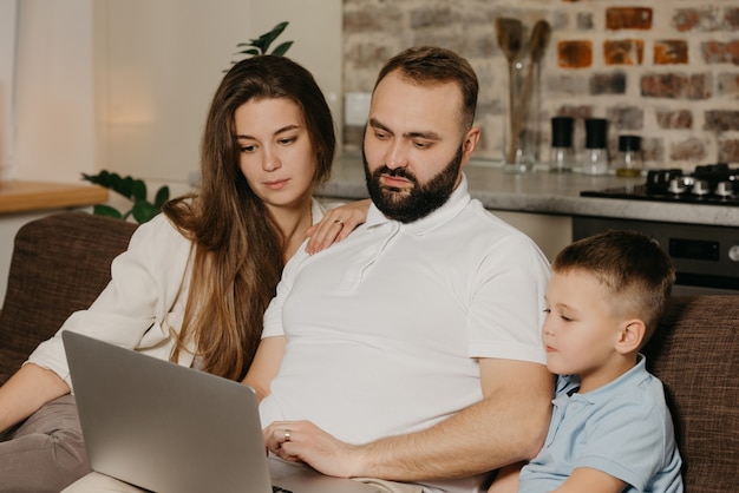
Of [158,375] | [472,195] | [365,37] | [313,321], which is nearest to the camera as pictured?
[158,375]

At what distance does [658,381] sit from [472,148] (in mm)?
561

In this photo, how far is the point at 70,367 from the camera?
1919 mm

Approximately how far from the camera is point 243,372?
2.39 metres

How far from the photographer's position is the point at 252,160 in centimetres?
237

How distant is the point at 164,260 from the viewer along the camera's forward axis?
2381 mm

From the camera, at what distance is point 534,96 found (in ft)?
12.7

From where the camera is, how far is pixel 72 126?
14.1ft

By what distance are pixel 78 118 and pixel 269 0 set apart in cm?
90

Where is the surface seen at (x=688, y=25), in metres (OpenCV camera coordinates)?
(1.00, -0.69, 3.54)

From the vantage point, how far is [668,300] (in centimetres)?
195

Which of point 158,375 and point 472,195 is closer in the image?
point 158,375

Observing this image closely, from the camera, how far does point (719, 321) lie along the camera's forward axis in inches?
74.5

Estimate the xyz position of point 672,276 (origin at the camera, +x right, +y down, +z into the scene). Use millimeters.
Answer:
(480, 48, 1791)

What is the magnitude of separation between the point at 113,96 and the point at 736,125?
2264mm

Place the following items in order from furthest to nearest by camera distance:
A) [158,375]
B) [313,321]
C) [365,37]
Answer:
[365,37], [313,321], [158,375]

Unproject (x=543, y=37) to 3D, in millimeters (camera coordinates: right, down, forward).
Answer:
(585, -704, 3797)

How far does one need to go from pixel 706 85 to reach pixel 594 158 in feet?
1.35

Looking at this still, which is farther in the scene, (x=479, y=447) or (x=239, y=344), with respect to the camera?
(x=239, y=344)

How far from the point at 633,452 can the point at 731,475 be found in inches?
8.3

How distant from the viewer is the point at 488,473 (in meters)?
1.99

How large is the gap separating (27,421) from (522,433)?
1059mm

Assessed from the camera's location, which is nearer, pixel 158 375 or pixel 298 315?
pixel 158 375
